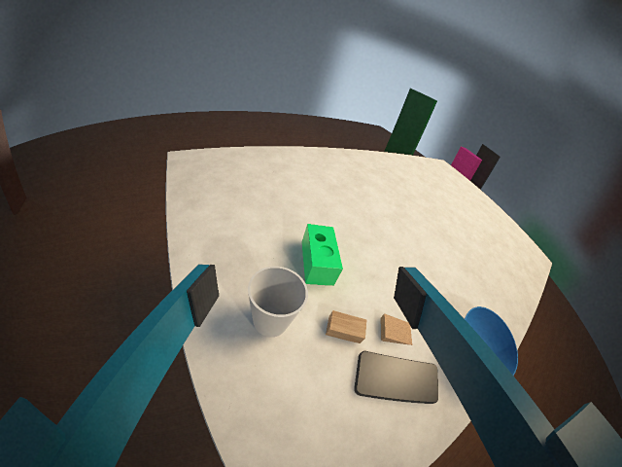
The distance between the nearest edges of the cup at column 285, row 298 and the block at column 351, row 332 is 2.4 inches.
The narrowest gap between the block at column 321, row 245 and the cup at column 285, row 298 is 2.6 inches.
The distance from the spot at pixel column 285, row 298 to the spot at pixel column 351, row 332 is 4.6 inches.
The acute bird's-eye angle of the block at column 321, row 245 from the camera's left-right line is 85°.
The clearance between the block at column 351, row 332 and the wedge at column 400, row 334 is 1.5 inches.
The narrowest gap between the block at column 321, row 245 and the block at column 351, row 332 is 2.6 inches.
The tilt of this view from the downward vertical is 49°.
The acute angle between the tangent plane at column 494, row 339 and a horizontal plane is 47°.
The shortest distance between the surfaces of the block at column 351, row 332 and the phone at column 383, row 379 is 0.6 inches.
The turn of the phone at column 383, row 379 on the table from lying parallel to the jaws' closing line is 13°.
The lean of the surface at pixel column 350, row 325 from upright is 90°.
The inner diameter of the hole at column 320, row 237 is 0.9 inches.
